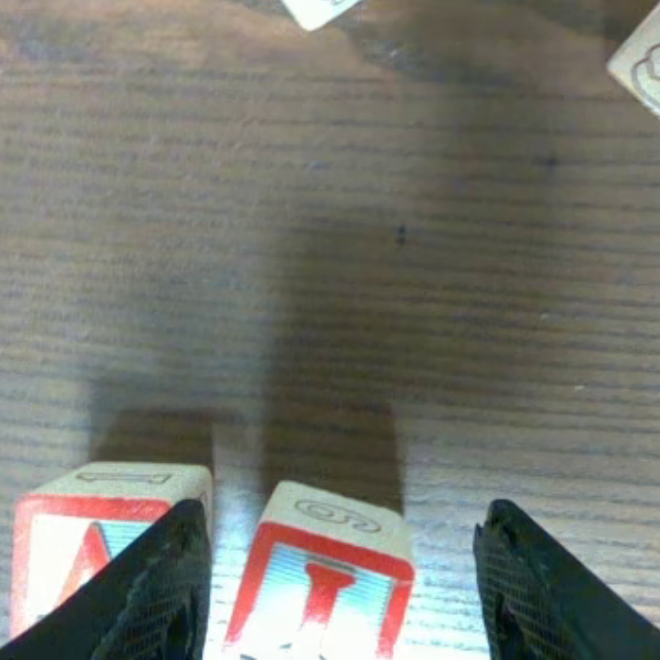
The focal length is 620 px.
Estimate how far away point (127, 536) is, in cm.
11.1
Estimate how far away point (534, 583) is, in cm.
7.0
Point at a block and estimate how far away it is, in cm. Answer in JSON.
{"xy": [326, 583], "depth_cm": 11.0}
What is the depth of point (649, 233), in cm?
14.0
